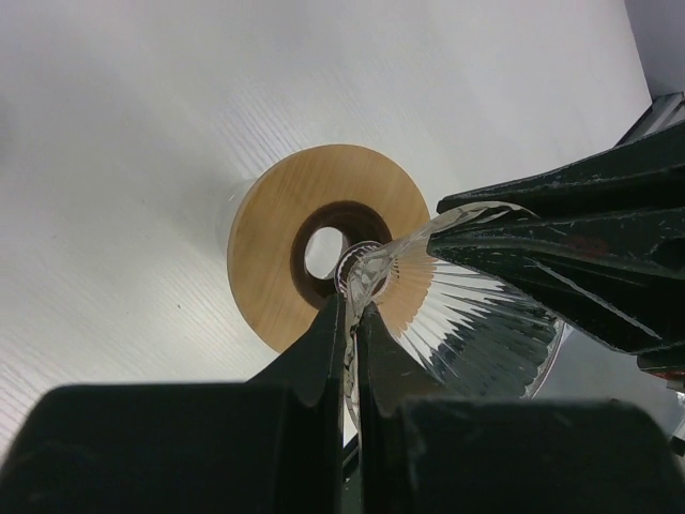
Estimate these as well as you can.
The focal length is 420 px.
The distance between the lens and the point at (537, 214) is 13.3 centimetres.
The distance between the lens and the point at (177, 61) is 29.8 centimetres.
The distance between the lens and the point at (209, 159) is 31.9 centimetres.
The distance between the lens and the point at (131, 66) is 28.5 centimetres.
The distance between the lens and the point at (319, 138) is 35.7 centimetres.
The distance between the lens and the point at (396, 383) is 7.7 centimetres.
